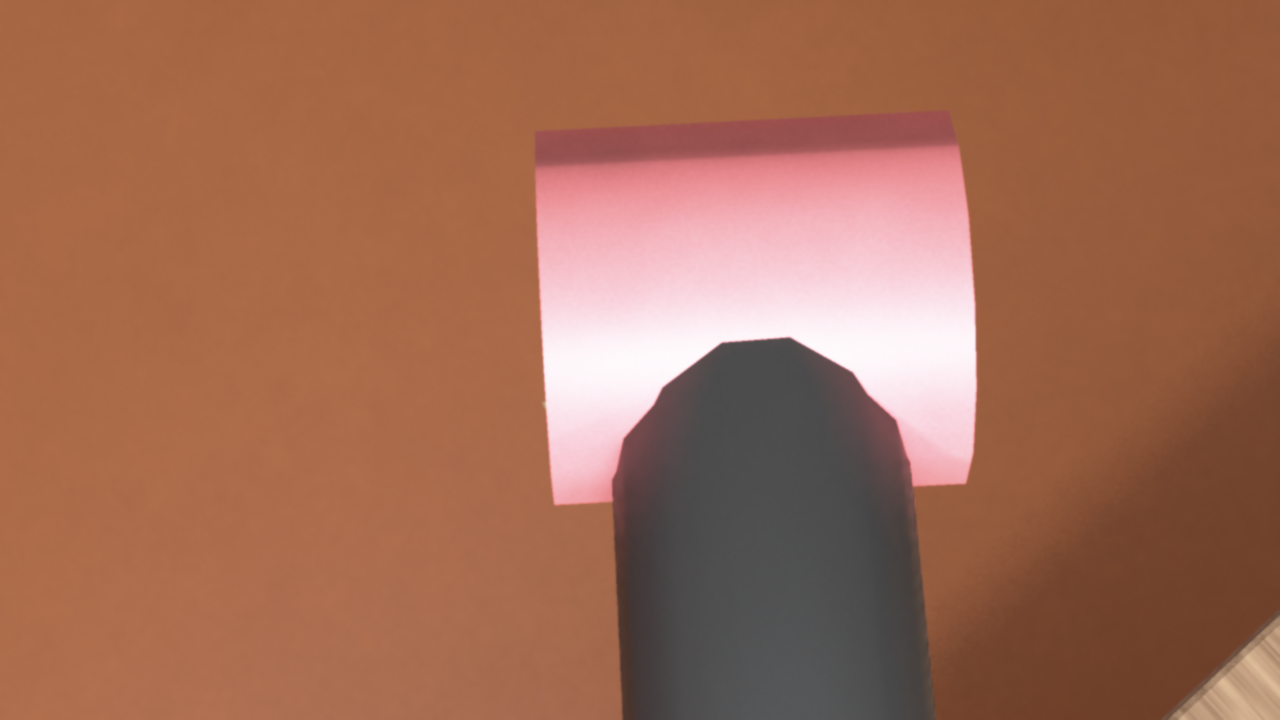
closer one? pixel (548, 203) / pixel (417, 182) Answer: pixel (548, 203)
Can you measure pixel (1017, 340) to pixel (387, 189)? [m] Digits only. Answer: 0.38
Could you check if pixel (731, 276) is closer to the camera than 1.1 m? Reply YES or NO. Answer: YES
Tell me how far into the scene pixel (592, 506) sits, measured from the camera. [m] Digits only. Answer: 1.88
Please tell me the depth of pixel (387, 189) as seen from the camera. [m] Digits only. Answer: 1.91
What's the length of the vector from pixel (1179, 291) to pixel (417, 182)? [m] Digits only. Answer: 0.46
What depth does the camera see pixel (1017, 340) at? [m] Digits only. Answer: 1.89
